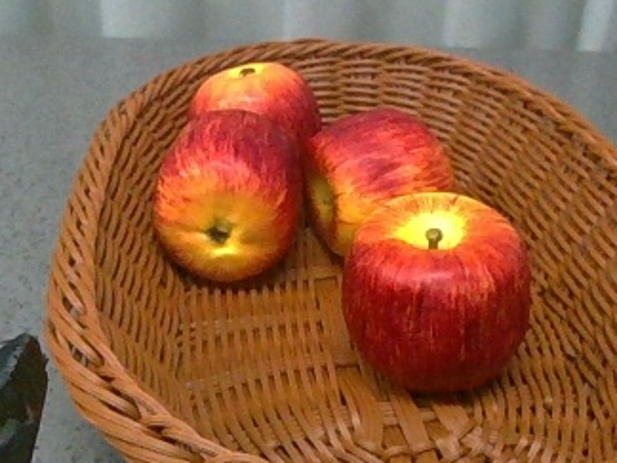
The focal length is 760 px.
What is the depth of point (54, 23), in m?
0.70
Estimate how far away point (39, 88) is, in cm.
56.4
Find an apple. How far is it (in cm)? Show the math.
Location: (438, 279)
Edge pixels: (436, 193), (436, 391)
Size in the image = 391 − 193 = 198 px
True size ≈ 7.0 cm
Depth = focal length × true size / size in the image = 760 × 7.0 / 198 = 26.9 cm
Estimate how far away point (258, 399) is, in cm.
27.7
